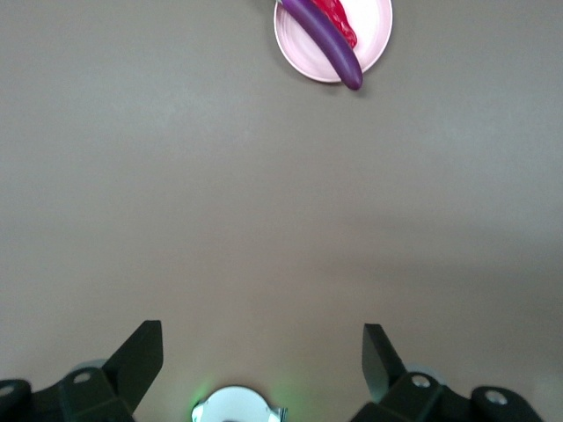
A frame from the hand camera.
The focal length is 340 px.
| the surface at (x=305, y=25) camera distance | 549 mm. |
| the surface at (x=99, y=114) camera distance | 635 mm. |
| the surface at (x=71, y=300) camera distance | 705 mm. |
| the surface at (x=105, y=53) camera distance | 615 mm. |
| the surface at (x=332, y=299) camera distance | 687 mm. |
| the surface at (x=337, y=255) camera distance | 671 mm. |
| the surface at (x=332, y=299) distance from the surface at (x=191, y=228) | 316 mm. |
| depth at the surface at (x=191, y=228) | 669 mm. |
